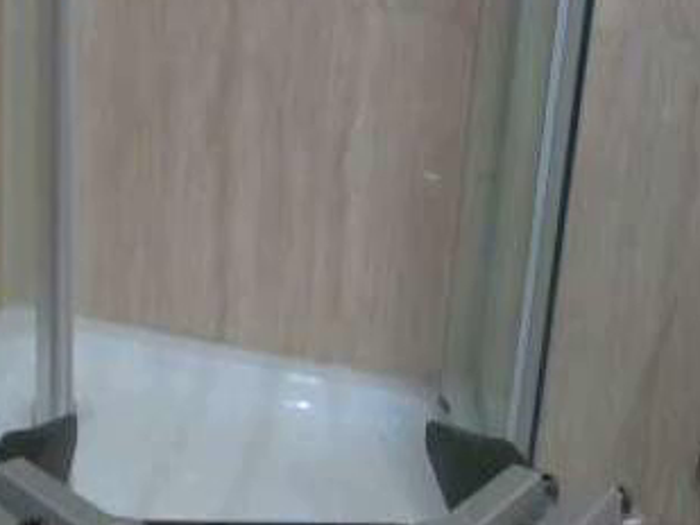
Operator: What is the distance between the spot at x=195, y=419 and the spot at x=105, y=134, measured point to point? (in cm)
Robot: 38.4cm.
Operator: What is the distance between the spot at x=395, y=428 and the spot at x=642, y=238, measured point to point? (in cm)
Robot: 42.4cm.
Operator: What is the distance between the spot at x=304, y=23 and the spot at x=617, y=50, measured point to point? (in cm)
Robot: 45.8cm.
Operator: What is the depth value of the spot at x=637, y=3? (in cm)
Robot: 114.3cm.
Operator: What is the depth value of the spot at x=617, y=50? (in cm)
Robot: 115.5cm.
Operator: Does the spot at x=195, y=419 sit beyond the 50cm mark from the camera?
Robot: Yep.
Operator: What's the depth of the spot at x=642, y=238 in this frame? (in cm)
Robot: 119.5cm.
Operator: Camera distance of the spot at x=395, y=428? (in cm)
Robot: 115.3cm.
